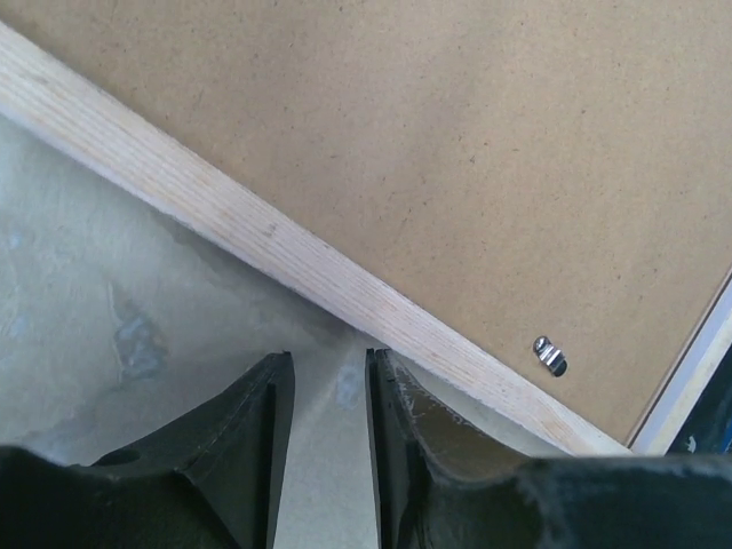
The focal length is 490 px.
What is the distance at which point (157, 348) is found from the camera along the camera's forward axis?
0.132 metres

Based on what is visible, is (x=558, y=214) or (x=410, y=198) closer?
(x=410, y=198)

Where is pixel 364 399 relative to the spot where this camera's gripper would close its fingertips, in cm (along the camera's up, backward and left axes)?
(-1.6, -2.0, -1.0)

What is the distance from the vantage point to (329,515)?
6.80 inches

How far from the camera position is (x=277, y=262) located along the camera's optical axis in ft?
0.442

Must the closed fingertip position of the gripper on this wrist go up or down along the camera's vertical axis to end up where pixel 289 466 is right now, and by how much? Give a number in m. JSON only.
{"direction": "down", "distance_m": 0.036}

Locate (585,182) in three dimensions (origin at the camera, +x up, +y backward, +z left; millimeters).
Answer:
(34, -181, -80)

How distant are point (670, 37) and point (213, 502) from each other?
0.699ft

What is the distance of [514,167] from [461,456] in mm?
118

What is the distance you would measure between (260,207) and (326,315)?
0.042m

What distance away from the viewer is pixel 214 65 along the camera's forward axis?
0.119 metres

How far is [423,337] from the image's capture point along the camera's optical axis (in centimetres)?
16.1

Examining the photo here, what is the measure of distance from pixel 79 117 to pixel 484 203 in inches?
4.62

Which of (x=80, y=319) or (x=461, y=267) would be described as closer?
(x=80, y=319)

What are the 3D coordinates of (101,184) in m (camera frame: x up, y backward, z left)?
(0.022, -0.118, 0.064)

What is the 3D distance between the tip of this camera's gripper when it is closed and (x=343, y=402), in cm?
2.3

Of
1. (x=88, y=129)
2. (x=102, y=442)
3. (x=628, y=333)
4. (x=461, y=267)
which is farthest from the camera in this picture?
(x=628, y=333)

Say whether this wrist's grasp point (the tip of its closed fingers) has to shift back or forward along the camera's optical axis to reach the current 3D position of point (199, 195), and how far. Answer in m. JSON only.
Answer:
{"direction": "back", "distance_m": 0.025}

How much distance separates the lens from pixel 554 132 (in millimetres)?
169

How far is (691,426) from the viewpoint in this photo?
266 mm

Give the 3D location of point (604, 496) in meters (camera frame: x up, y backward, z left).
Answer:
(-0.014, -0.031, -0.015)

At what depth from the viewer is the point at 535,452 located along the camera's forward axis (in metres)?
0.202

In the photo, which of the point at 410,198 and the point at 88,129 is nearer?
the point at 88,129

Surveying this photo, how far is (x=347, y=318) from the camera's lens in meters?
0.148

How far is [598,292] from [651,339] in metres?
0.046

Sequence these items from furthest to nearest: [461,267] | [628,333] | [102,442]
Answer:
[628,333] > [461,267] > [102,442]

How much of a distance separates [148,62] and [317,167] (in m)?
0.048
